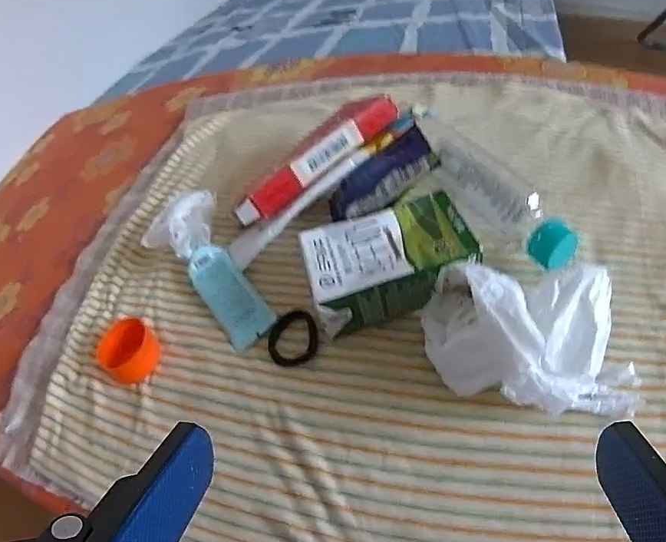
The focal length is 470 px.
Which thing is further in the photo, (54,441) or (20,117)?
(20,117)

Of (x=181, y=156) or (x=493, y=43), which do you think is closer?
(x=181, y=156)

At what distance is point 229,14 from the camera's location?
1.161 meters

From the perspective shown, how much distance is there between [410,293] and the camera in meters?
0.282

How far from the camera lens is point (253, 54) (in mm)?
827

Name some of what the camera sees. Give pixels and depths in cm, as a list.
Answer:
- orange cap (128, 351): 33.4 cm
- teal cap (551, 240): 26.7 cm

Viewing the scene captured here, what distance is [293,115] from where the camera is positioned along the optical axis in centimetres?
51.0

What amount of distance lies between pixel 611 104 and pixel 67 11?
1086 mm

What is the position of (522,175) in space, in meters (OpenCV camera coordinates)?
(0.156, -0.081, 0.366)

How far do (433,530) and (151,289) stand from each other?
28.5 centimetres

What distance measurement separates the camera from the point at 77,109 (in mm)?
930

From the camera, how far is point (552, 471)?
214mm

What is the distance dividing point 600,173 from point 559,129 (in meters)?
0.074

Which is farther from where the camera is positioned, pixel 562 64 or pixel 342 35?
pixel 342 35

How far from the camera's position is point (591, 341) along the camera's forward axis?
0.671 feet

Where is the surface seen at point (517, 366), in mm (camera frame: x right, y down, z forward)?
(82, 43, 198)

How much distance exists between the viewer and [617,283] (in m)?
0.278

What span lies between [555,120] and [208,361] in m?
0.380
